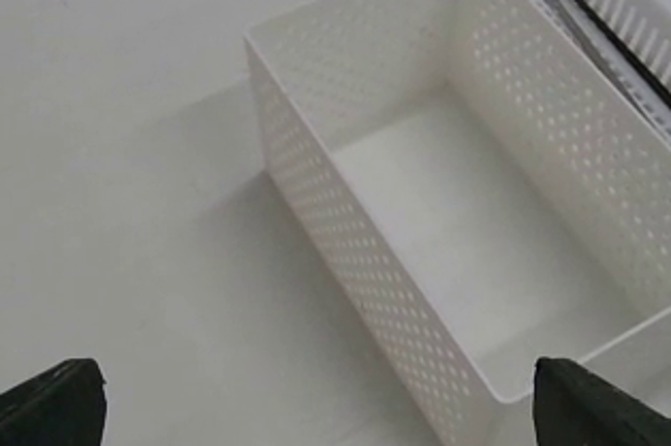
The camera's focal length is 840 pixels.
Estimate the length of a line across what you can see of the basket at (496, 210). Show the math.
Physical size ≈ 14.6 cm
Edges: (336, 278), (618, 97)
Apparent size = √((618 - 336)² + (278 - 97)²) = 335 px
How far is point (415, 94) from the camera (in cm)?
45.4
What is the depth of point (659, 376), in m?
0.387
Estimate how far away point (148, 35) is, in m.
0.490
